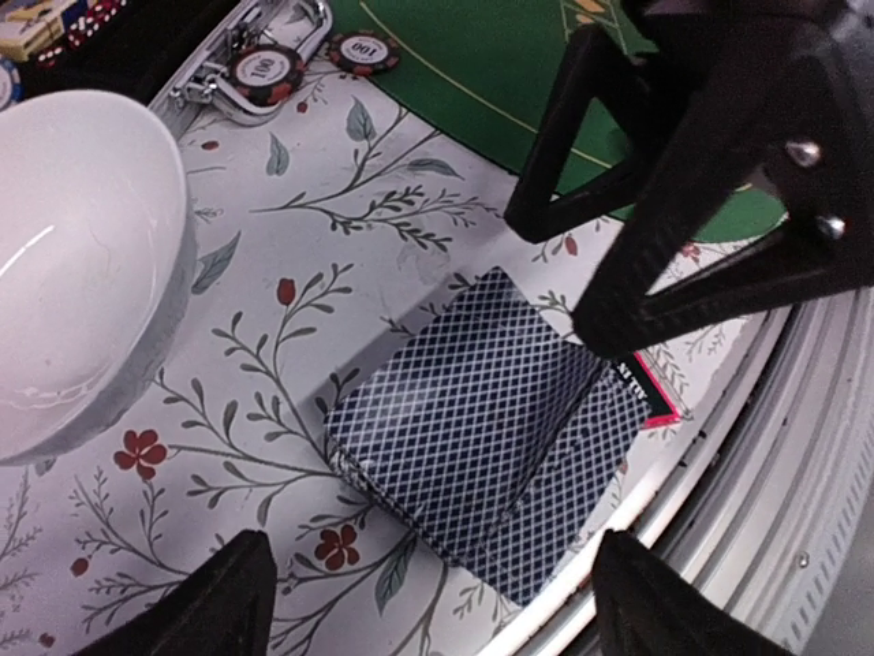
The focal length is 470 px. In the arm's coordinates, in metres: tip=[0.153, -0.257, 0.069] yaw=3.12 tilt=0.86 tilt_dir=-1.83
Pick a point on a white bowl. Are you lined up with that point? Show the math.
White bowl: at (99, 249)
Spot straight below the gripper: (386, 537)
Error right in the image ~ -0.120 m
Error up in the image ~ 0.093 m
Image right, in the arm's axes = (cos(yaw), sin(yaw)) = (cos(3.12), sin(3.12)) = (-1.000, 0.022)
Image up, in the arm's axes = (-sin(yaw), cos(yaw)) = (-0.022, -1.000)
Move = error right * image right + error up * image up = -0.120 * (-1.000, 0.022) + 0.093 * (-0.022, -1.000) = (0.118, -0.096) m
New position = tip + move = (0.153, -0.257) + (0.118, -0.096) = (0.271, -0.353) m
Distance to move = sqrt(0.118**2 + (-0.096)**2) = 0.152 m
Lined up (within 0.02 m)? 0.152 >= 0.02, so no
